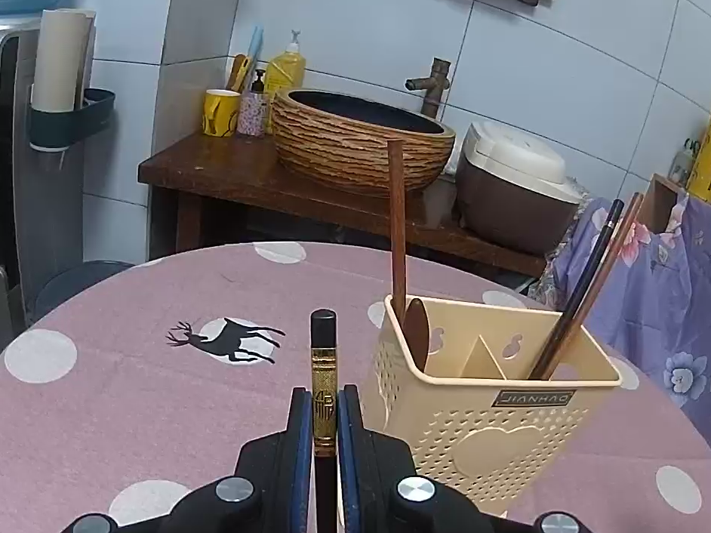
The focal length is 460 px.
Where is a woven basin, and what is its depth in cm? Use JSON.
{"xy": [333, 138], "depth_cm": 78.8}
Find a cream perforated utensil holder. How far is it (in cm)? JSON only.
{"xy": [481, 438], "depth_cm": 23.3}
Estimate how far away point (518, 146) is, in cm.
71.2
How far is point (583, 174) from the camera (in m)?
1.16
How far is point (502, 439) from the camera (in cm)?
23.7
